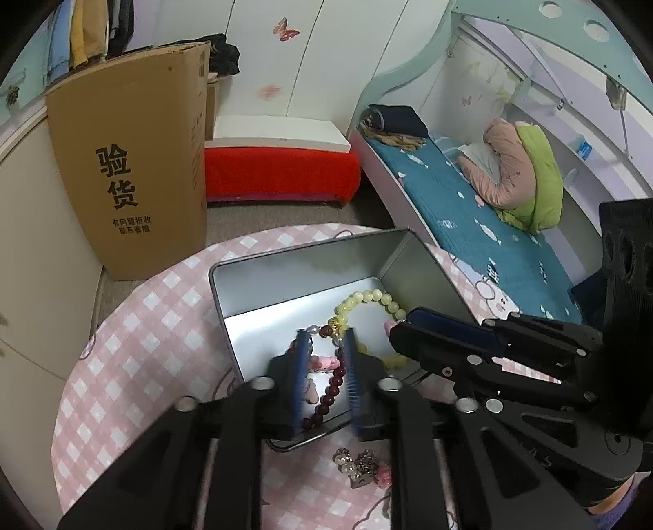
In camera coordinates, the spot at column 383, row 283 has a depth of 23 centimetres.
Along the camera's viewing axis, the spot at column 404, row 175 is 101 centimetres out.
The distance from the spot at column 138, row 119 to the spot at column 383, row 283 is 65 centimetres.
Between the spot at column 138, row 119 and the spot at column 393, row 334, the one that lies farther from the camera is the spot at column 138, row 119.
In the real scene, the spot at column 404, row 175 and the spot at column 272, row 302 are separated by 101 centimetres, point to point.
Between the spot at column 310, row 161 and the spot at column 428, row 224, the distance is 60 centimetres.
